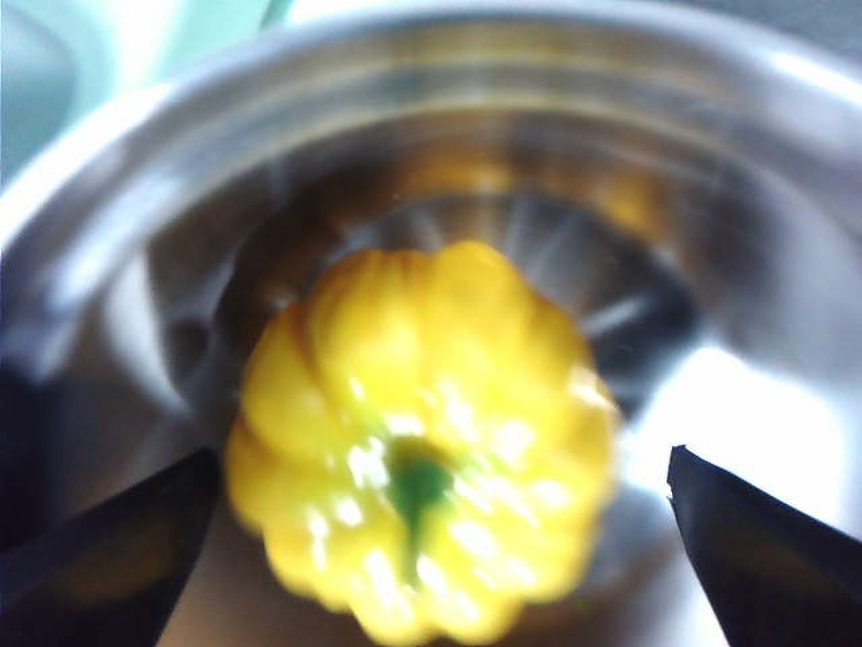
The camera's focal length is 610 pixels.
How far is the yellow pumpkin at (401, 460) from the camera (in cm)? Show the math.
Physical size ≈ 7.7 cm
Opposite edges: (266, 548), (585, 342)
Size in the image = √((585 - 266)² + (548 - 342)²) = 380 px
Depth = focal length · physical size / size in the image = 610 · 7.7 / 380 = 12.4 cm
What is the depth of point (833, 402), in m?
0.201
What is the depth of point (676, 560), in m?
0.232
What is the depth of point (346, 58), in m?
0.145
